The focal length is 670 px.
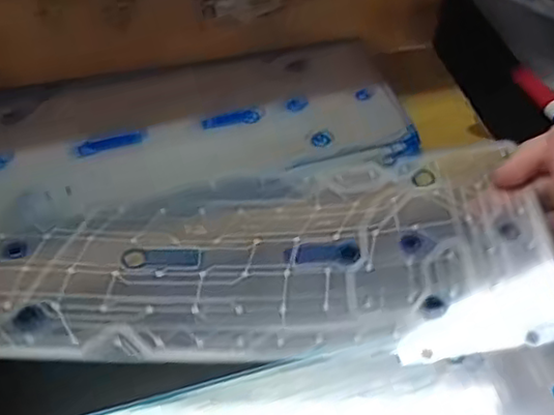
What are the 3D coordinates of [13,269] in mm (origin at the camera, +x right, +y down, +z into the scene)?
(-113, 27, 306)

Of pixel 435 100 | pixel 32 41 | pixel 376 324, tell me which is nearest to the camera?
pixel 376 324

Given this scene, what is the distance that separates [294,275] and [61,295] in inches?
3.94

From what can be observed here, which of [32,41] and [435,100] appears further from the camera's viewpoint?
[435,100]

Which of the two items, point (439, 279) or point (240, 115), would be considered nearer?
point (439, 279)

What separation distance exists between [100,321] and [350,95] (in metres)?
0.230

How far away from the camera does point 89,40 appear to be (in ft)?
1.441

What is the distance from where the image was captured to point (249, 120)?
1.399ft

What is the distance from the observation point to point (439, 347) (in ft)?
0.914

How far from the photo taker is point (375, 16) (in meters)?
0.469

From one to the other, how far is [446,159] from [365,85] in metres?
0.129

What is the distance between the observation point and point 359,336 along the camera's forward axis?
0.290 meters

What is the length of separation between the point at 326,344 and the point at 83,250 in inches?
4.64

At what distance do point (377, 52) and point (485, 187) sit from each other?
0.651ft

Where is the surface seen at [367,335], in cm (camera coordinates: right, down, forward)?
(3.9, 5.5, 29.0)

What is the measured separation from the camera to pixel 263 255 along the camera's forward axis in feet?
1.044

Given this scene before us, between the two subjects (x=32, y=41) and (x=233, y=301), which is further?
(x=32, y=41)

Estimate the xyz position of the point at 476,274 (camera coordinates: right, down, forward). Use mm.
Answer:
(90, 30, 295)

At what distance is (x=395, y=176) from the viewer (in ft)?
1.117

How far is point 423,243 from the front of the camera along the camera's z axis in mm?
310

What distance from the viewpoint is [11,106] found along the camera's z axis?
456 millimetres

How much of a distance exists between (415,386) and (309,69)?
0.245 metres

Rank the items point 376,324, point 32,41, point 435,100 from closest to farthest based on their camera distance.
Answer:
point 376,324 → point 32,41 → point 435,100
